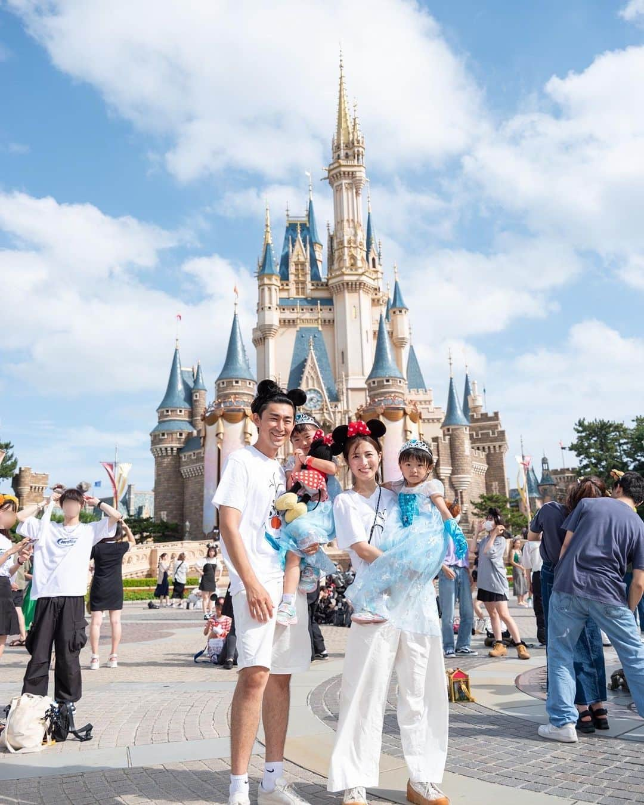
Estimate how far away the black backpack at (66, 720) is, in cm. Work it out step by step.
Edge pixels: (48, 727), (93, 727)
Real span: about 31.1 cm
Apparent span = 93 - 48 = 45 px
Focal length: about 670 px
Distance from the camera = focal length * real span / apparent span = 670 * 31.1 / 45 = 463.0 cm
